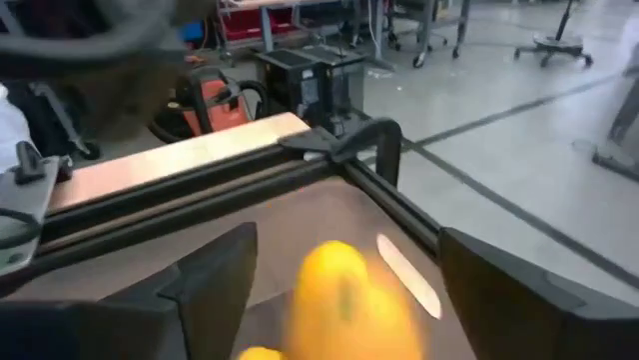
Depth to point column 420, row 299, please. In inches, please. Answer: 8.9
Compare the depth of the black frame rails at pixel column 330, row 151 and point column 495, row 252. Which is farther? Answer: black frame rails at pixel column 330, row 151
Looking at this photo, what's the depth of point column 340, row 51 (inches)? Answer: 79.4
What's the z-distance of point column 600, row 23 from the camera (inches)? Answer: 145.8
